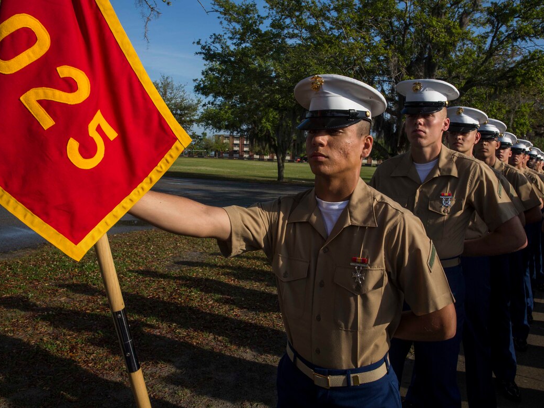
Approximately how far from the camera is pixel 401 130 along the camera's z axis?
45.0ft

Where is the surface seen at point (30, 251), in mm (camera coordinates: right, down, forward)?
(-4461, 883, 8770)

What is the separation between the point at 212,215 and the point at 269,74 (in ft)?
59.3

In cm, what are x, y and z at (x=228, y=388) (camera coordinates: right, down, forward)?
(-38, 162, 418)

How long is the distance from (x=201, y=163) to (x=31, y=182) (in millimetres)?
67780

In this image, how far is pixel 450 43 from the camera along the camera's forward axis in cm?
1368

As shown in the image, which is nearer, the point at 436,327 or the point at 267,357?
the point at 436,327

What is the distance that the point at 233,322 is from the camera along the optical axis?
5.72 metres

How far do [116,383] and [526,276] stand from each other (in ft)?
16.5

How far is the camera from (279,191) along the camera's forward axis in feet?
86.6

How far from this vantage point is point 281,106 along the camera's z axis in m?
20.3

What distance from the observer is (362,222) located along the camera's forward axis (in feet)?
7.18

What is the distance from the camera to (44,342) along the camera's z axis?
4803mm

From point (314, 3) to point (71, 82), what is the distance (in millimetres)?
14589

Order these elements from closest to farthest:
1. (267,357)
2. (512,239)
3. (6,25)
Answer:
1. (6,25)
2. (512,239)
3. (267,357)

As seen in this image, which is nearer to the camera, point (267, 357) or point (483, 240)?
point (483, 240)

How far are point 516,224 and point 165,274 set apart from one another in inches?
217

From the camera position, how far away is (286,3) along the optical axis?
630 inches

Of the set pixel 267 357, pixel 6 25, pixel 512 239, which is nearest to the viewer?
pixel 6 25

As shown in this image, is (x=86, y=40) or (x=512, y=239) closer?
(x=86, y=40)

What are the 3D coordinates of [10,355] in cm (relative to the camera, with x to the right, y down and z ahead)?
(-248, 143, 449)

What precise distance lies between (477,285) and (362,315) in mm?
2040

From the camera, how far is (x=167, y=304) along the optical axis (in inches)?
243
